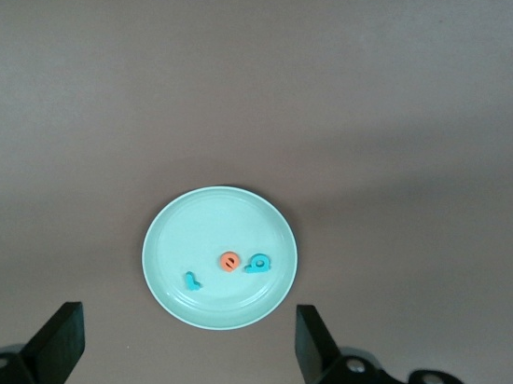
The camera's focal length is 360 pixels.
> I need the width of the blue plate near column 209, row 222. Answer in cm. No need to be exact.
20 centimetres
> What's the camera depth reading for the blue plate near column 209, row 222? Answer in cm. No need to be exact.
47 centimetres
